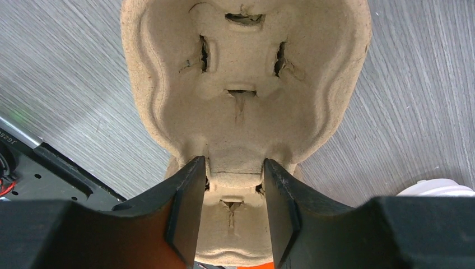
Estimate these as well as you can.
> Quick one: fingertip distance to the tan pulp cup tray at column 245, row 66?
61 mm
